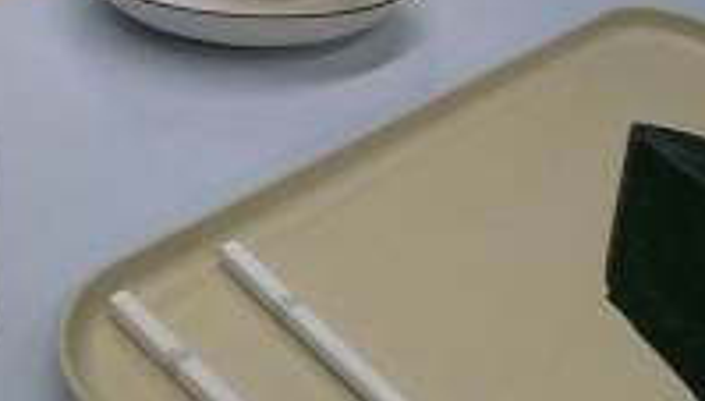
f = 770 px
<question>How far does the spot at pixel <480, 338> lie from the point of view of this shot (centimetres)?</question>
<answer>23.9 centimetres</answer>
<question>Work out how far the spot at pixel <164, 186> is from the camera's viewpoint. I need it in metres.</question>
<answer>0.278 metres</answer>
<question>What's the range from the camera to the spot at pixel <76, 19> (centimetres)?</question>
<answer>37.5 centimetres</answer>
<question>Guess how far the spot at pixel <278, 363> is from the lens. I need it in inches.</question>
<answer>8.6 inches</answer>
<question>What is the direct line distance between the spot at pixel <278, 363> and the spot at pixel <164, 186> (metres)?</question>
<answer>0.091 metres</answer>
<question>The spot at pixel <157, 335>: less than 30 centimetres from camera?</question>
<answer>yes</answer>
